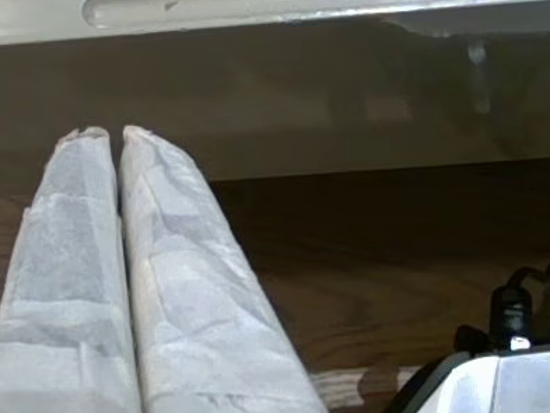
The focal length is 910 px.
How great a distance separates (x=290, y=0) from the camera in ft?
1.007

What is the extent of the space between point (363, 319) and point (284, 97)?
0.549 metres

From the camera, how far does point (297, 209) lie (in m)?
0.910

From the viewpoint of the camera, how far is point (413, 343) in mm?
904

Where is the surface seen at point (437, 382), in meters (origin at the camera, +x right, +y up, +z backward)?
(0.102, -0.117, -0.649)

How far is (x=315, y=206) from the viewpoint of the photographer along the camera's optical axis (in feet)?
2.995

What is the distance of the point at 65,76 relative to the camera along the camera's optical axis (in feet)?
1.053

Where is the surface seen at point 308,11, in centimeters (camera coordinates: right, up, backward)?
(1.0, 6.3, -30.6)

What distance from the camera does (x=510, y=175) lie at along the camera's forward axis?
36.87 inches

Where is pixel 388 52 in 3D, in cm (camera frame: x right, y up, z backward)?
(3.8, 5.5, -34.4)

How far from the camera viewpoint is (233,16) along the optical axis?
0.992 ft

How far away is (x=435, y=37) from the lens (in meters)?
0.335

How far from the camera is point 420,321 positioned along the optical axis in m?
0.909
